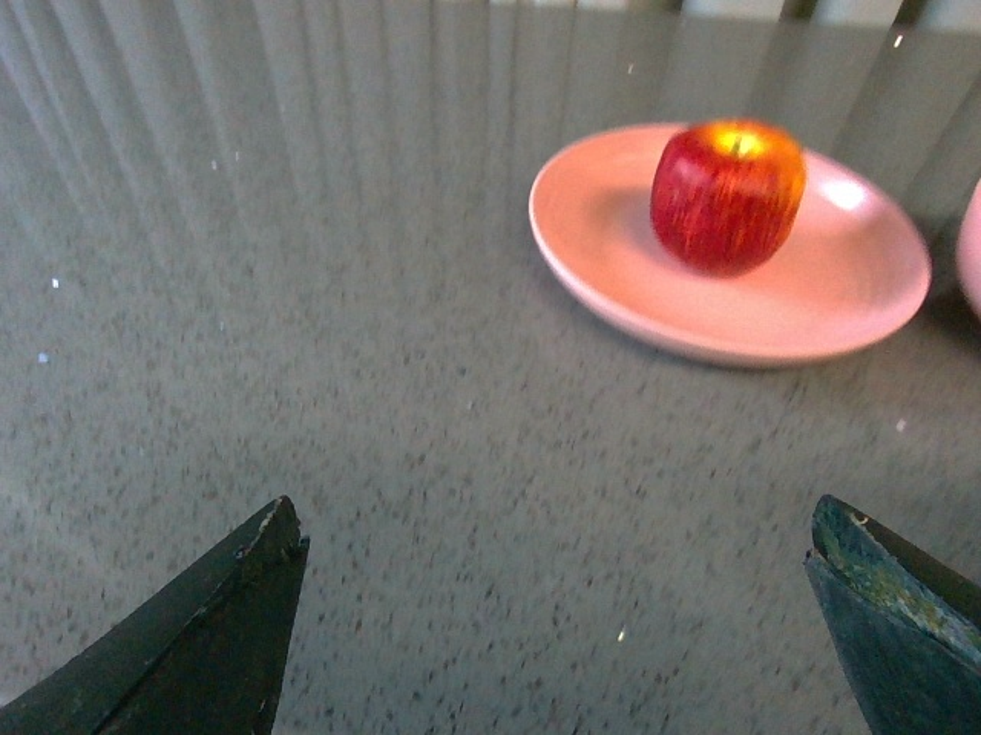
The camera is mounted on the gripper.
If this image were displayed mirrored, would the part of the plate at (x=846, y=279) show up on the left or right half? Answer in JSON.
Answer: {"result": "left"}
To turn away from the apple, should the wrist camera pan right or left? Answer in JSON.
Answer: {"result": "left"}
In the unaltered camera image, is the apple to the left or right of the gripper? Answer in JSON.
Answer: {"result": "right"}
